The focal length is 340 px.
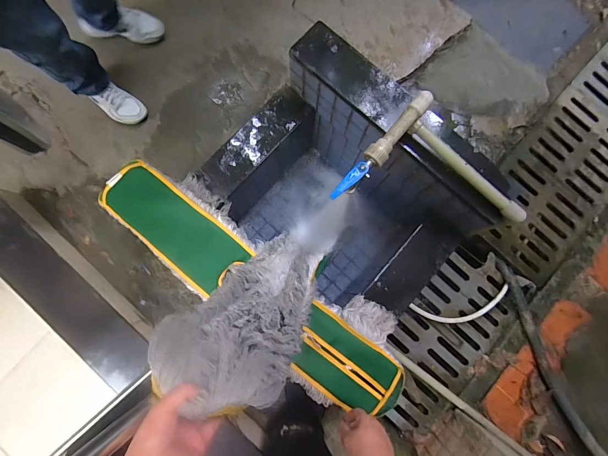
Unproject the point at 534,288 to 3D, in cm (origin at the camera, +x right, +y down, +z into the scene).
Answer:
(83.7, 22.0, 123.3)

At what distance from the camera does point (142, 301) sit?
3.616 feet

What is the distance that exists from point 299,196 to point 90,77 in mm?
729

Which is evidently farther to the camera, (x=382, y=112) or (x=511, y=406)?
(x=511, y=406)

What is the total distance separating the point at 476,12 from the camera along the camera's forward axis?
4.268ft

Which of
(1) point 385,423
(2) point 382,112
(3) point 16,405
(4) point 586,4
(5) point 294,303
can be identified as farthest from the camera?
(4) point 586,4

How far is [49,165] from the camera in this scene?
1.162m

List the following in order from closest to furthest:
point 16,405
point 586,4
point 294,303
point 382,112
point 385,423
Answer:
point 294,303, point 382,112, point 16,405, point 385,423, point 586,4

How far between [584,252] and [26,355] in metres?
1.794

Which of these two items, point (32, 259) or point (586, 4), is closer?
point (32, 259)

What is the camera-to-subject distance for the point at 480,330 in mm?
1195

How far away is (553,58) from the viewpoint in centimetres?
129.5

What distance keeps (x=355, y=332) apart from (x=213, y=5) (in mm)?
1251

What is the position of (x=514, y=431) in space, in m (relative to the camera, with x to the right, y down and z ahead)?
(0.701, 0.679, 1.132)

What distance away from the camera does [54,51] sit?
0.831 metres

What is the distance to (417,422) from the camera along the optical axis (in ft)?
3.748

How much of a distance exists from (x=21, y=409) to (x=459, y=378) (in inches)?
52.63

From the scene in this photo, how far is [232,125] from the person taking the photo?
3.884ft

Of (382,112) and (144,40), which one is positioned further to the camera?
(144,40)

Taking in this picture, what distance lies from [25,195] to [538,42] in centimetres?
192.4

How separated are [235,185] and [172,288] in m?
0.468

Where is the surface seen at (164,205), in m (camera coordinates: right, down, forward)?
(-0.364, -0.060, 0.888)

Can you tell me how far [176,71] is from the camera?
3.973 ft
